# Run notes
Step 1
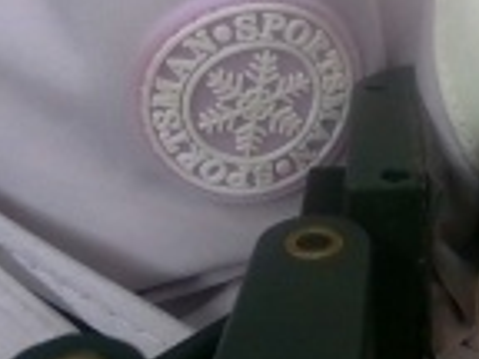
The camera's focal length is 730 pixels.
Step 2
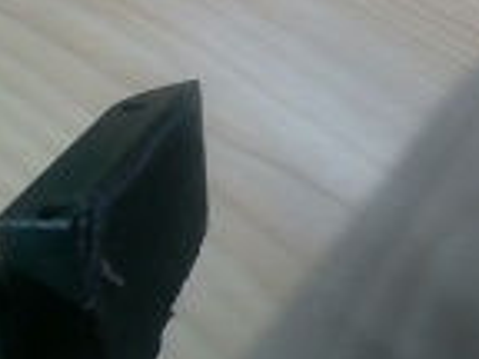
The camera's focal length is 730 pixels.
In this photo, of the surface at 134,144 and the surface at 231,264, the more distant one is the surface at 231,264.
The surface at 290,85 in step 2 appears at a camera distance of 7.0 inches.
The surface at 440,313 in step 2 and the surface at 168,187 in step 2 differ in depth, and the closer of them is the surface at 168,187 in step 2.
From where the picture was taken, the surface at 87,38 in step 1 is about 3.4 inches away.
